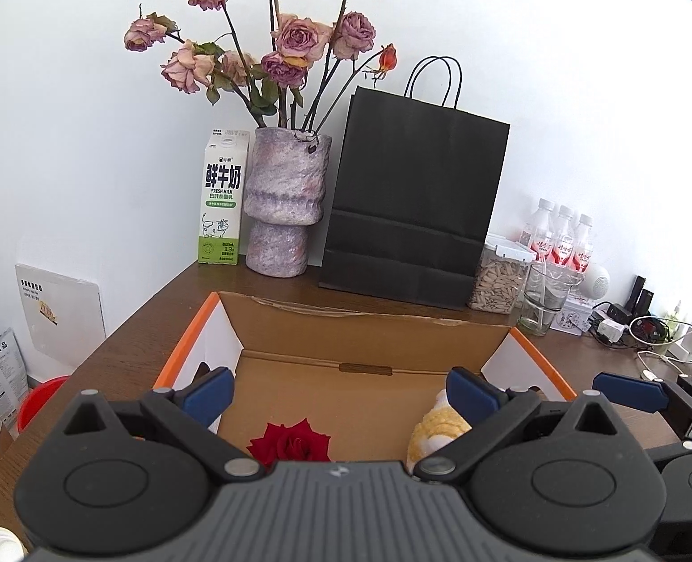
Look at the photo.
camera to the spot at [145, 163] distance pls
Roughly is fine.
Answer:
Roughly 59 cm
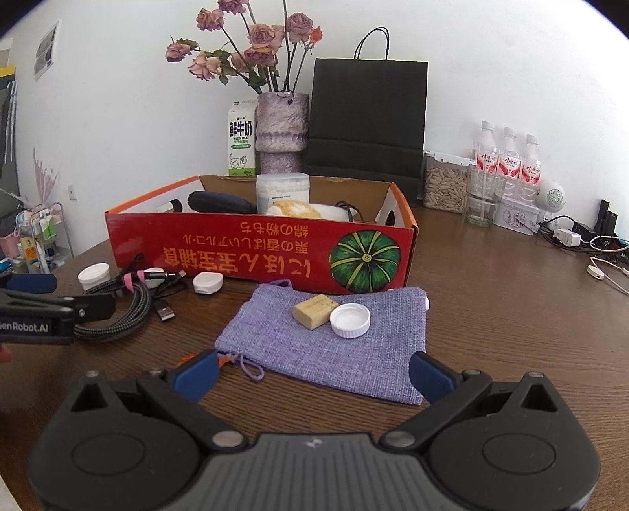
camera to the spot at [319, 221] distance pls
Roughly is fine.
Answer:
Roughly 23 cm
